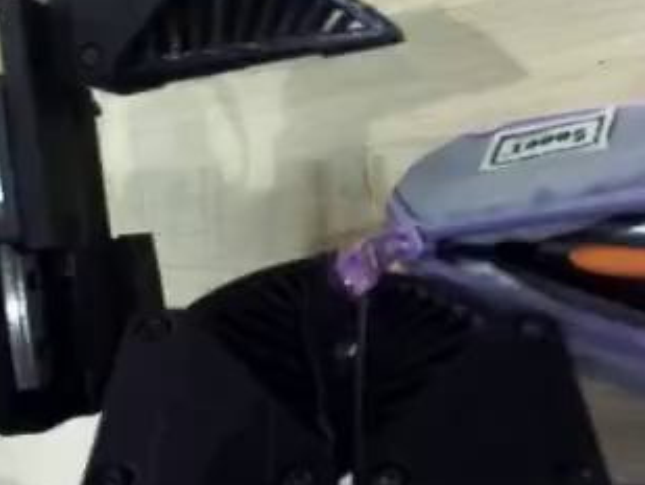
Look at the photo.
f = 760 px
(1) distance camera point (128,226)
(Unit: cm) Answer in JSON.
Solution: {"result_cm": 43.1}
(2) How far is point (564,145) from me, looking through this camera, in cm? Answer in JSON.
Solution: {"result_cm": 21.0}
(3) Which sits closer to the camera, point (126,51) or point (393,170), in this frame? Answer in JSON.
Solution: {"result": "point (126,51)"}
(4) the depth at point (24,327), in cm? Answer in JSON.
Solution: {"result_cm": 21.5}
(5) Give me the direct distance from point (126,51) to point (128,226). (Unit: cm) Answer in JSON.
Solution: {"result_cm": 22.6}
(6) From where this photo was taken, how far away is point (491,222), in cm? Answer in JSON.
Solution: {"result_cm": 20.9}
